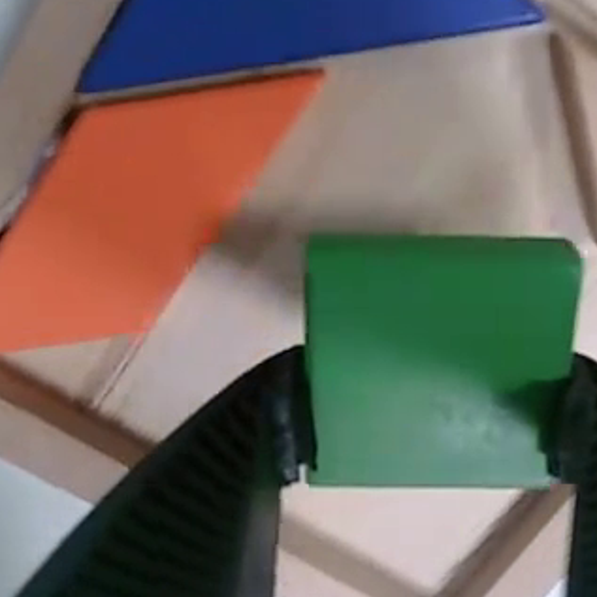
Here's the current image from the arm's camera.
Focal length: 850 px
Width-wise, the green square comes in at 38 mm.
